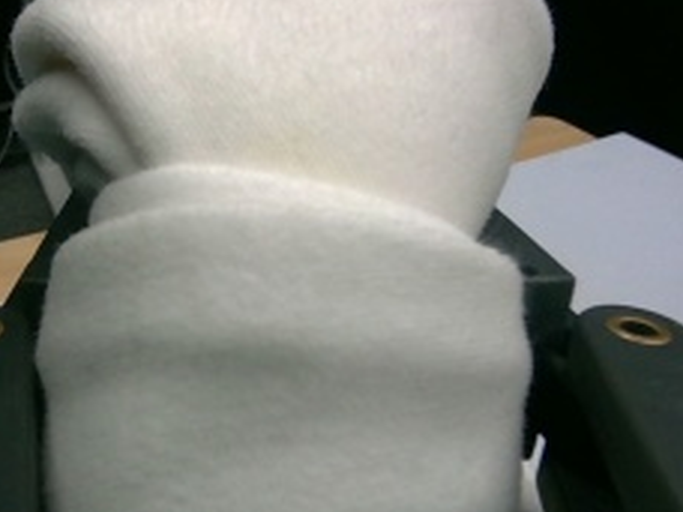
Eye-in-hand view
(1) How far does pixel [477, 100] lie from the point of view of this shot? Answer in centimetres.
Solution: approximately 7.7 cm
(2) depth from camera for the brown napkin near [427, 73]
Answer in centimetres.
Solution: not found
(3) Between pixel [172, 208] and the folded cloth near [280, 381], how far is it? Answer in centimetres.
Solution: approximately 1.9 cm
